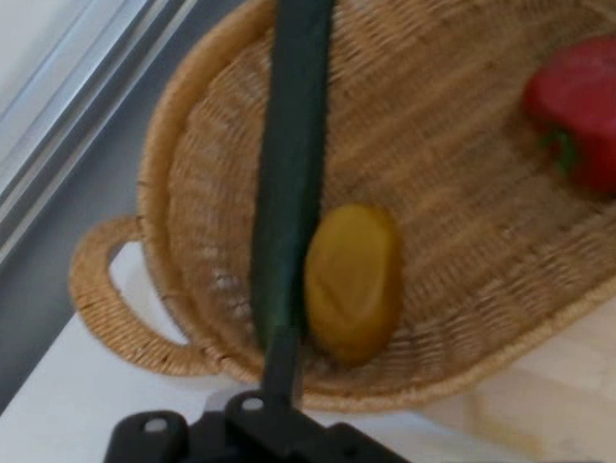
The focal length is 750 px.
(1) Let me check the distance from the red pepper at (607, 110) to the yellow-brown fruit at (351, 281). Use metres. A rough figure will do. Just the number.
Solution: 0.16
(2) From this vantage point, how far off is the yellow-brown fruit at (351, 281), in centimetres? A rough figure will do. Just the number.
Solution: 40
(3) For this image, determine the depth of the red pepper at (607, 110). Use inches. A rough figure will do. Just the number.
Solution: 15
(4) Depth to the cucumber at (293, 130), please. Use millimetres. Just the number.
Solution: 431
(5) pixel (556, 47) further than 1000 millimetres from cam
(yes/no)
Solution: No.
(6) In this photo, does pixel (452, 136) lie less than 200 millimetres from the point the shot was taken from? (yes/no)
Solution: No.
